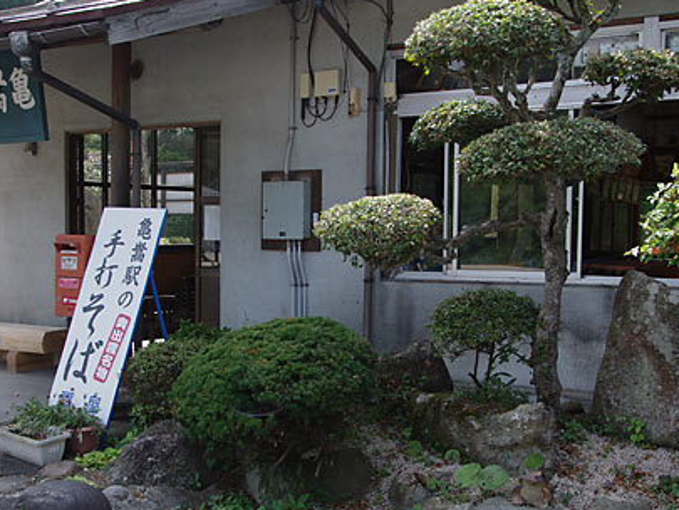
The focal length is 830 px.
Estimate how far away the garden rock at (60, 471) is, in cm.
606.6
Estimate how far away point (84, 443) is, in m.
6.45
